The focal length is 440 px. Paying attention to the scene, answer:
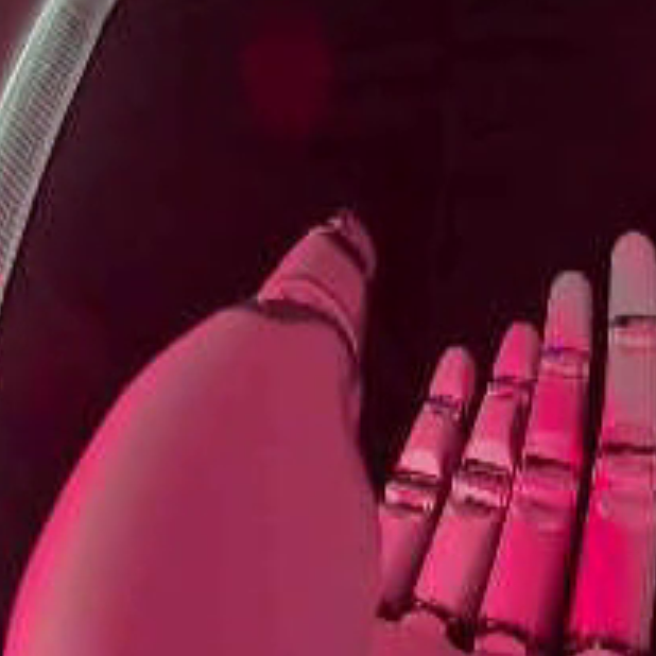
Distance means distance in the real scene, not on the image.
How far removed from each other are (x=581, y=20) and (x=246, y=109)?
0.699 m

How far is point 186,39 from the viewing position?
3.653 feet

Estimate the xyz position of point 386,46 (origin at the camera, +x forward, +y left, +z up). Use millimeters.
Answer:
(812, -121, 459)

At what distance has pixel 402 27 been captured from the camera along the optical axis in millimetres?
814

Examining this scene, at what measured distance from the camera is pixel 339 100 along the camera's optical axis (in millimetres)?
807

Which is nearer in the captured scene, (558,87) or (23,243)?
(558,87)

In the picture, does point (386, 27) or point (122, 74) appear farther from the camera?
point (122, 74)

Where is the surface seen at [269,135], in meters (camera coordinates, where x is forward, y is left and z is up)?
(0.848, 0.118, 0.315)

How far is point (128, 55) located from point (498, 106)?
3.826ft

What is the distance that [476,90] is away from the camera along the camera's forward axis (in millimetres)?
701

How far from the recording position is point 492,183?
0.628 m

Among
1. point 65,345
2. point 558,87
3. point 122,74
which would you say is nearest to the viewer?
point 558,87

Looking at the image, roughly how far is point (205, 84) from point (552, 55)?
78.1cm

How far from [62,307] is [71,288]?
0.044 m

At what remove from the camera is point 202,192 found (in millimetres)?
865

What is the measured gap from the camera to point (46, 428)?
2.715ft

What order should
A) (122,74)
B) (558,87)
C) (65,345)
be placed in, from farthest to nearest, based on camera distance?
(122,74)
(65,345)
(558,87)

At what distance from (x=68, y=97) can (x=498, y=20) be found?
1.370 m

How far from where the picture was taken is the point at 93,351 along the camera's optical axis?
83.9 centimetres

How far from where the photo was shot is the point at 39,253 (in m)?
1.067

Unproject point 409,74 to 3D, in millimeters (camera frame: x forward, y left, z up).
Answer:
(766, -154, 385)

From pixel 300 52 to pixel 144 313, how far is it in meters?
0.565
